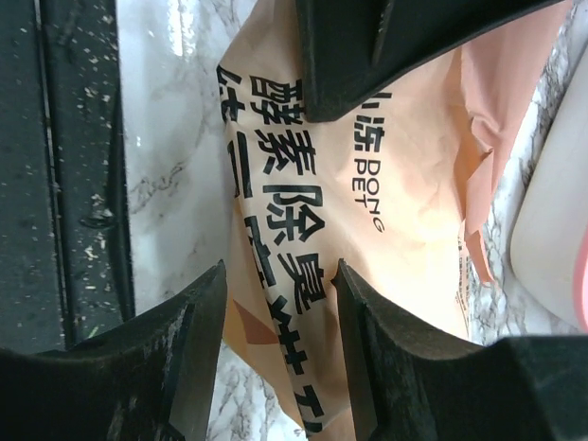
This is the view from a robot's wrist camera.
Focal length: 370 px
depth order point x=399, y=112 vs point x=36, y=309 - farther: point x=36, y=309
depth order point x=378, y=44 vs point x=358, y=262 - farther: point x=358, y=262
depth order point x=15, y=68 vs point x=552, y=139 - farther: point x=552, y=139
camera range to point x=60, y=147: 8 in
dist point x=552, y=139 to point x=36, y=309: 18 in
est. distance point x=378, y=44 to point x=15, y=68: 7 in
